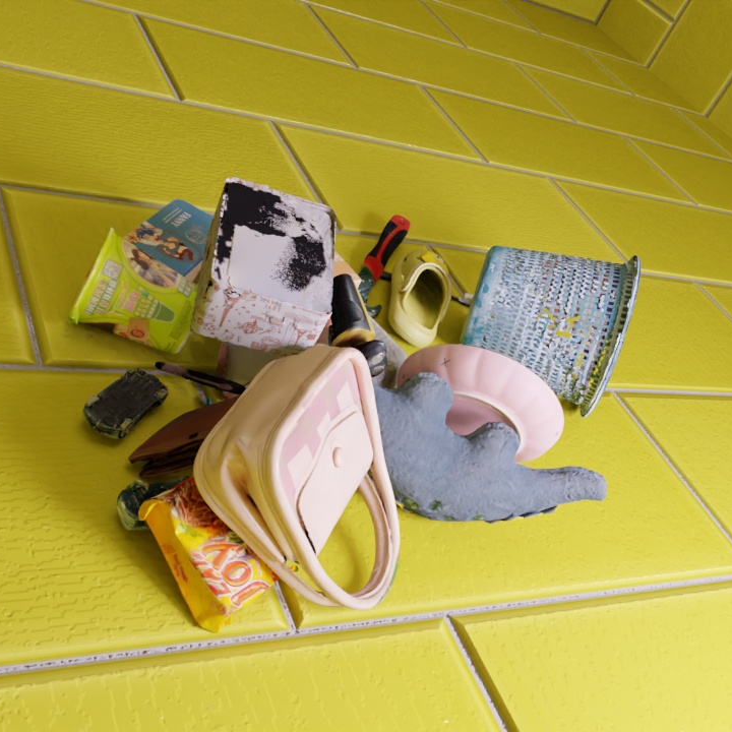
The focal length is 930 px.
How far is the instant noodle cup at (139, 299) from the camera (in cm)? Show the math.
Opposite edges: (86, 276), (191, 329)
Physical size parallel to the image plane ≈ 12.7 cm
Apparent size = √((191 - 86)² + (329 - 276)²) = 118 px
Depth = focal length × physical size / apparent size = 930 × 12.7 / 118 = 100.1 cm
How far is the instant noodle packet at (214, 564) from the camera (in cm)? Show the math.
Opposite edges: (150, 498), (242, 607)
Physical size parallel to the image plane ≈ 12.5 cm
Apparent size = √((242 - 150)² + (607 - 498)²) = 143 px
Depth = focal length × physical size / apparent size = 930 × 12.5 / 143 = 81.3 cm
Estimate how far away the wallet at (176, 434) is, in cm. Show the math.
Opposite edges: (139, 476), (236, 398)
Physical size parallel to the image plane ≈ 11.9 cm
Apparent size = √((236 - 139)² + (476 - 398)²) = 124 px
Depth = focal length × physical size / apparent size = 930 × 11.9 / 124 = 89.2 cm
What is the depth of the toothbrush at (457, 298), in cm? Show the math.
Opposite edges: (381, 276), (471, 301)
Physical size parallel to the image plane ≈ 13.8 cm
Apparent size = √((471 - 381)² + (301 - 276)²) = 93 px
Depth = focal length × physical size / apparent size = 930 × 13.8 / 93 = 138.0 cm
